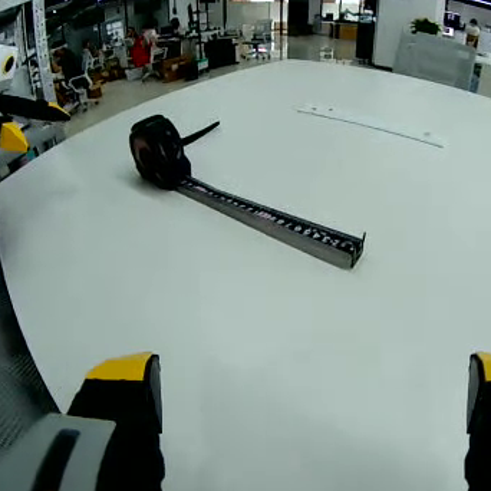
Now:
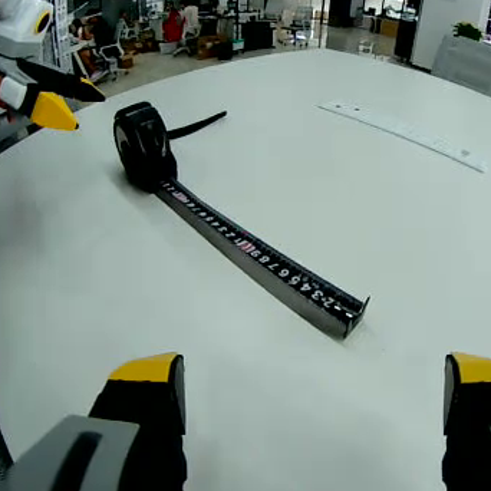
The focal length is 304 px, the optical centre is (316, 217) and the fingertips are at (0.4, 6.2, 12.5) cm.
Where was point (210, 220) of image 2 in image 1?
[231, 202]
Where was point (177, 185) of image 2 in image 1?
[194, 181]
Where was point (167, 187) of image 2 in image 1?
[185, 183]
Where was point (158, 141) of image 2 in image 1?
[175, 145]
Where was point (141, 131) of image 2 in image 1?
[161, 137]
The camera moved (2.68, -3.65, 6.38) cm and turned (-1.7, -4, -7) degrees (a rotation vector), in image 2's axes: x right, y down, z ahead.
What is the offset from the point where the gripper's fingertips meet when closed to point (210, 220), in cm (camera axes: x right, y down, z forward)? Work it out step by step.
Same point in image 1: (231, 202)
Lens distortion: small
With the camera's turn undone = (231, 202) rotated by (1.7, 4, 7) degrees = (256, 184)
Shift in x = 256 − 210 = 46 px
Pixels from centre = 256 − 316 = -60 px
Depth = (focal length × move right − pixels from centre × move ahead) ÷ shift = (304 × 2.68 − (-60) × 6.38) ÷ 46 = (814.72 − (-382.8)) ÷ 46 = 1197.52 ÷ 46 = 26.0 cm
Right of the camera ≈ -9.5 cm
Down from the camera ≈ 0.3 cm
From the fingertips = (right, down, depth) − fingertips = (-9.5, 0.3, 26.0) − (0.4, 6.2, 12.5) = (-9.9, -5.9, 13.5) cm
If I closed now, would that point be between the fingertips? no
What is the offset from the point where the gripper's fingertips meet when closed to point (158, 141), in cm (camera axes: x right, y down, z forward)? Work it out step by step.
Same point in image 1: (175, 145)
Lens distortion: too large to triangulate
Depth ≈ 27.1 cm
Right of the camera ≈ -15.9 cm
Down from the camera ≈ -7.7 cm
From the fingertips = (right, down, depth) − fingertips = (-15.9, -7.7, 27.1) − (0.4, 6.2, 12.5) = (-16.3, -13.9, 14.6) cm
If I closed now, would that point be between the fingertips? no
